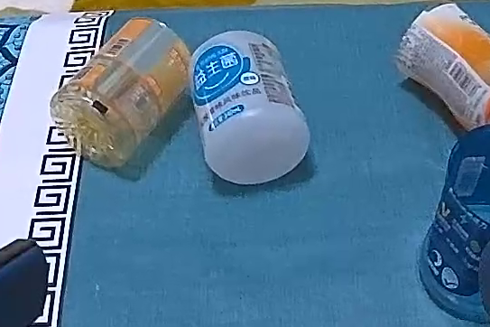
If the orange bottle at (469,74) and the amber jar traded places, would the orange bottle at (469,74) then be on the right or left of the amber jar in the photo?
left
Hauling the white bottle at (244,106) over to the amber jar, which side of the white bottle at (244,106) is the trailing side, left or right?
right
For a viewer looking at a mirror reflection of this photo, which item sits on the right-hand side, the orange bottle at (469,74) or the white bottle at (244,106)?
the white bottle
